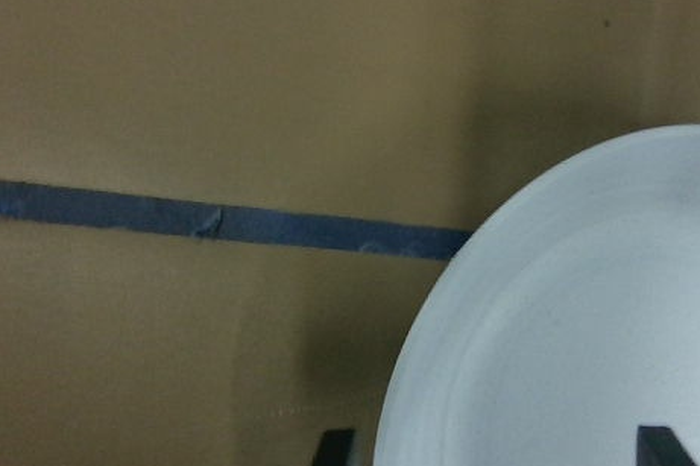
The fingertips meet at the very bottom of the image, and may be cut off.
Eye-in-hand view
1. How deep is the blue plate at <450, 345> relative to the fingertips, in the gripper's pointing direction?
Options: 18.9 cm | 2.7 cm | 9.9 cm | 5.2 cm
5.2 cm
